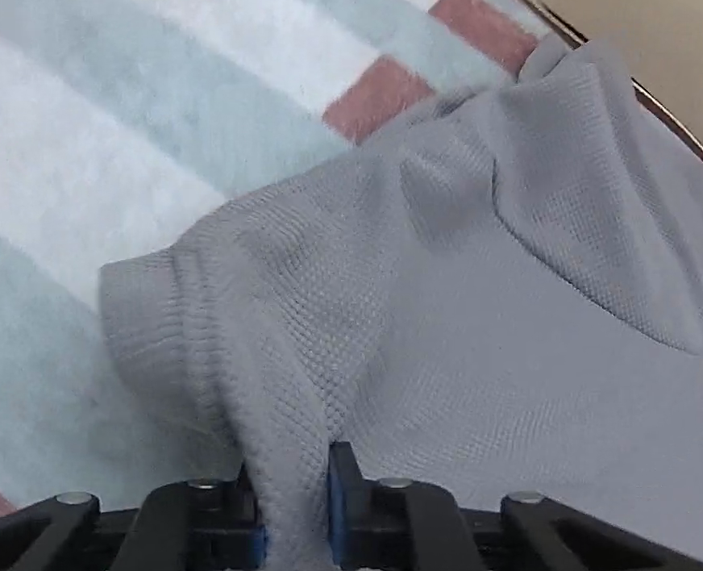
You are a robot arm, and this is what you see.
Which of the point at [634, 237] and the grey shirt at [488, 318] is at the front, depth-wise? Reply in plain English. The grey shirt, I think.
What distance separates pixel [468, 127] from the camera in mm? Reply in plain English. 268 mm or so.
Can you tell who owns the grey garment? No, I can't tell from the photo who owns it.
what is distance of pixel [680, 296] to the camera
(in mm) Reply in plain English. That's 283 mm.
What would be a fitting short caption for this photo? Gripper holding textured grey fabric
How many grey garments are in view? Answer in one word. One
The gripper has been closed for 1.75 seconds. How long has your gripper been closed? My gripper has been closed for 1.75 seconds.
